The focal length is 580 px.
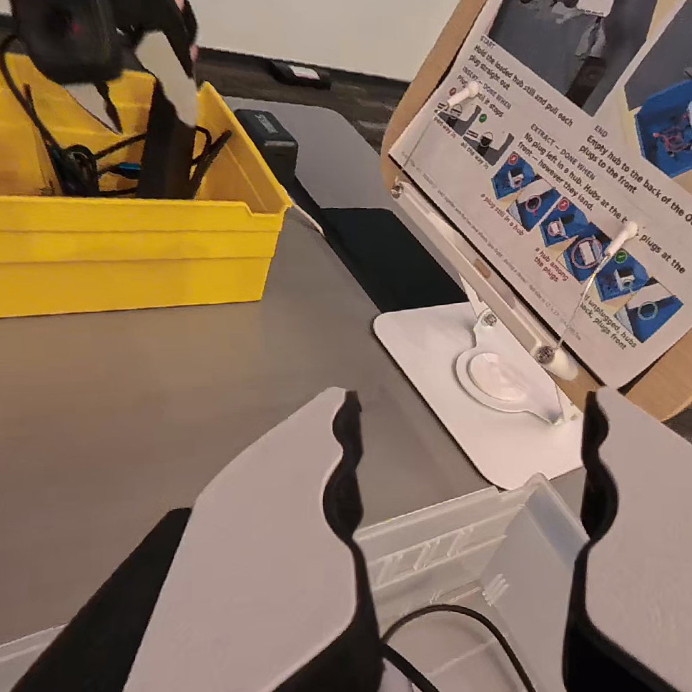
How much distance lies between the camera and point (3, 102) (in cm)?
58.2

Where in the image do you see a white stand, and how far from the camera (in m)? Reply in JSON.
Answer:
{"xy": [447, 342], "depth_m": 0.561}

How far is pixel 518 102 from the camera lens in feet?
1.34

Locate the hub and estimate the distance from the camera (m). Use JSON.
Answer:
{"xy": [166, 155], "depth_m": 0.543}

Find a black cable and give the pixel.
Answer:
(460,614)

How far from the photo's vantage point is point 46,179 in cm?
61.9

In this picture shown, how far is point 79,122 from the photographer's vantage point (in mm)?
605

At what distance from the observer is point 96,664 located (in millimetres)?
72

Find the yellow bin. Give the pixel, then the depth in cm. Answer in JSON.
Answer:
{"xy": [14, 258], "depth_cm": 44.9}

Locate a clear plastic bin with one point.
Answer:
(460, 525)
